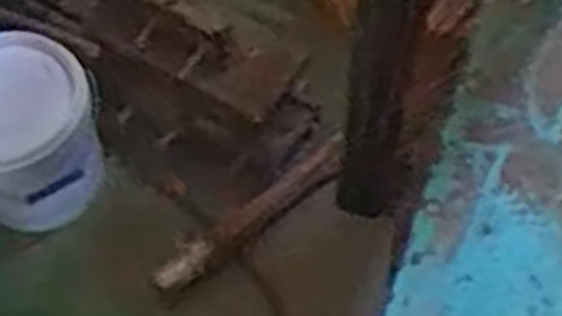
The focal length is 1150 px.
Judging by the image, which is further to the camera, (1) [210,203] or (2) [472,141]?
(1) [210,203]

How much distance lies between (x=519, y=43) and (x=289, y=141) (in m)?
0.70

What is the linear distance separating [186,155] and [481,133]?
0.77 meters

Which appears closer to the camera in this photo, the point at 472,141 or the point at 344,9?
the point at 472,141

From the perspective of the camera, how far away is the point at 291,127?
152.1 centimetres

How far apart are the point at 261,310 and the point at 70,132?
36.6 cm

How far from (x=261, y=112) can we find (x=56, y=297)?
36.2cm

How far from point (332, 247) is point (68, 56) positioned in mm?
427

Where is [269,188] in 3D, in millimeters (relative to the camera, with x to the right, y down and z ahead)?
(-15, 40, 1525)

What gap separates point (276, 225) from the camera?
5.033 ft

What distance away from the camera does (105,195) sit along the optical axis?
150.3 centimetres

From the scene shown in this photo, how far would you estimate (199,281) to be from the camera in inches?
60.87

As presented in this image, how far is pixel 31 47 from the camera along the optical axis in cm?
145.5

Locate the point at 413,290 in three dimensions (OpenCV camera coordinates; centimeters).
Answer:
(8.6, 8.6, 74.3)

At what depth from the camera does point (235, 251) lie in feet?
5.05

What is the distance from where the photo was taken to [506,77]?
0.81 m

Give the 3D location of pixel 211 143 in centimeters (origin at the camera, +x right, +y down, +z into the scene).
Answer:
(-9.1, -1.8, 151.8)

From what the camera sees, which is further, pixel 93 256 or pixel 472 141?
pixel 93 256

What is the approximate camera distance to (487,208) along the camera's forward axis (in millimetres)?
767

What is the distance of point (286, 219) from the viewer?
1534mm

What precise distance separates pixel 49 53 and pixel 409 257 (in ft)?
2.66
